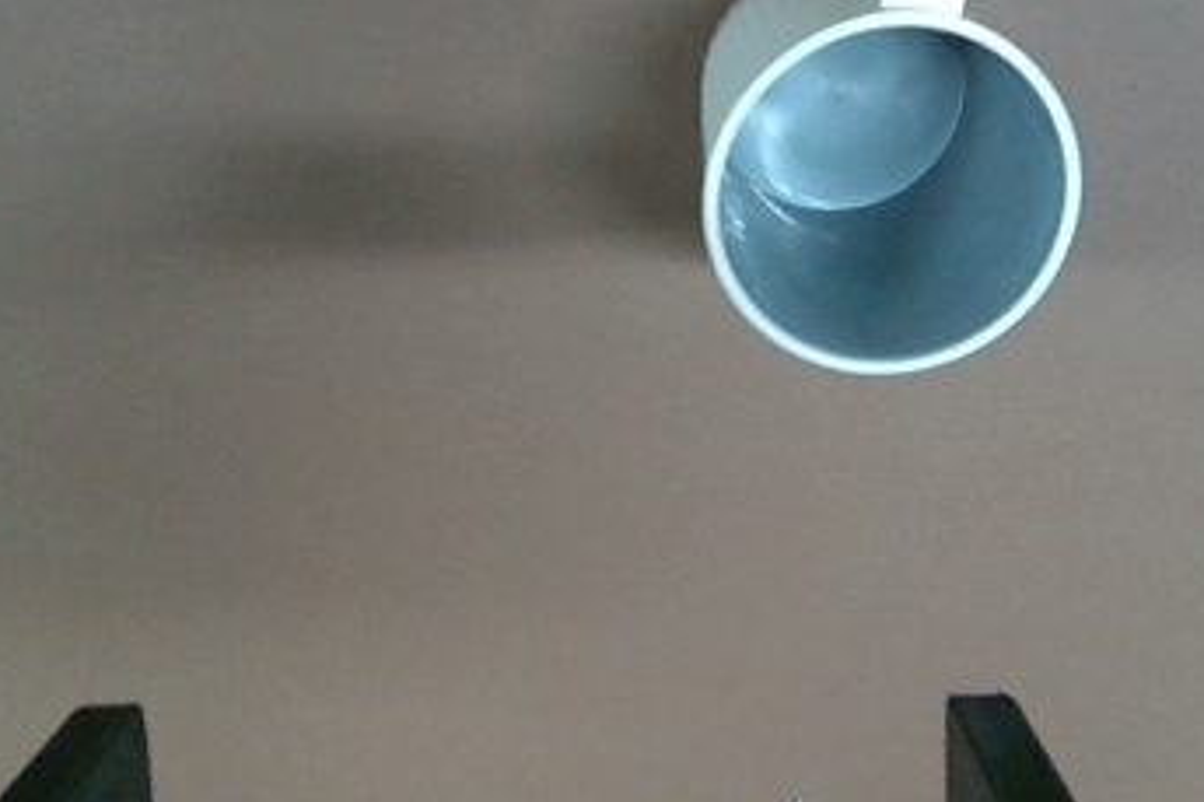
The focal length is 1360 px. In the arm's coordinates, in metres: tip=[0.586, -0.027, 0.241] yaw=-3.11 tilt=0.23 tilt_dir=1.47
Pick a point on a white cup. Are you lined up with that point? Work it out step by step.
White cup: at (894, 176)
Spot straight below the gripper: (624, 134)
Error right in the image ≈ 0.081 m
Error up in the image ≈ -0.012 m
Image right, in the arm's axes = (cos(yaw), sin(yaw)) = (cos(-3.11), sin(-3.11)) = (-1.000, -0.032)
Image up, in the arm's axes = (-sin(yaw), cos(yaw)) = (0.032, -1.000)
Move = error right × image right + error up × image up = 0.081 × (-1.000, -0.032) + (-0.012) × (0.032, -1.000) = (-0.081, 0.009) m
Goal = tip + move = (0.586, -0.027) + (-0.081, 0.009) = (0.505, -0.018) m
Length of the move = √((-0.081)² + 0.009²) = 0.081 m
Lined up (within 0.02 m)? 0.081 ≥ 0.02, so no
